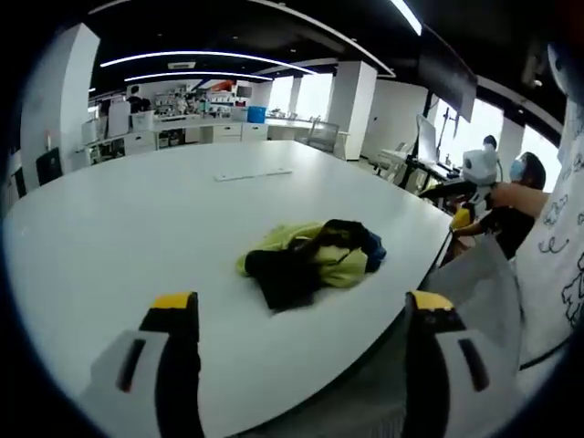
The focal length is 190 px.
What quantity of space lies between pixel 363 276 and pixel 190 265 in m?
0.298

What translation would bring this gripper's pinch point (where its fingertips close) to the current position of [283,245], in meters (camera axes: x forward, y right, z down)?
(0.167, -0.023, -0.003)

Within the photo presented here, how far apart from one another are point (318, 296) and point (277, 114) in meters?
5.856

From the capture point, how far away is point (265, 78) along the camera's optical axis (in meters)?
5.923

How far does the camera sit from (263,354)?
7.04 inches

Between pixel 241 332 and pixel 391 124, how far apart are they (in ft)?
18.428

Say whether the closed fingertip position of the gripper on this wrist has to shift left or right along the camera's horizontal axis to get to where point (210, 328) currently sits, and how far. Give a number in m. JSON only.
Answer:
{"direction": "left", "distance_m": 0.110}

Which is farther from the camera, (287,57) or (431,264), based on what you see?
(287,57)

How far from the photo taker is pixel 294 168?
78.3 centimetres

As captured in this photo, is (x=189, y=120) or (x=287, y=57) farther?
(x=287, y=57)

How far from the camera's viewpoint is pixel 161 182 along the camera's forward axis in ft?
1.669

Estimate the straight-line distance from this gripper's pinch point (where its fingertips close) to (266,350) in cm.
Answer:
13.2

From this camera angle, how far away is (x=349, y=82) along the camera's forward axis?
3.815m

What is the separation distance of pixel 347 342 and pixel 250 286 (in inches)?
6.27

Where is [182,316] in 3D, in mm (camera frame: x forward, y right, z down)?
(71, -57, 50)

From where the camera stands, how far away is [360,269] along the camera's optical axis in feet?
0.992

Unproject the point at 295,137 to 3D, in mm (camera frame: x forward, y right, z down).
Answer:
(3268, -85, -1376)

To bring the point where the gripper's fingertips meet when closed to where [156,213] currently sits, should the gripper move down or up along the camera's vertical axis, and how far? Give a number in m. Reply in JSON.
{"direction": "up", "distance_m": 0.050}

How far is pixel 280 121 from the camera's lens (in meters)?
3.330

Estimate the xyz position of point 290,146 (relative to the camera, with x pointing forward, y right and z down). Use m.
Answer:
(1.200, -0.061, -0.440)

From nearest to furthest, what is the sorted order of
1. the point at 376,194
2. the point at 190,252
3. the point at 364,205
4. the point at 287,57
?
the point at 190,252, the point at 364,205, the point at 376,194, the point at 287,57

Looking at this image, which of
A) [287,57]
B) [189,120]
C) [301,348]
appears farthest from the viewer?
[287,57]

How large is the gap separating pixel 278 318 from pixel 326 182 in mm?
554

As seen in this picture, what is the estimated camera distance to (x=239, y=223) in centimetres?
39.9

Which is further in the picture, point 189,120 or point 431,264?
point 189,120

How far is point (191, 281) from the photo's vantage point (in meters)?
0.246

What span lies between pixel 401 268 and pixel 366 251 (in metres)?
0.097
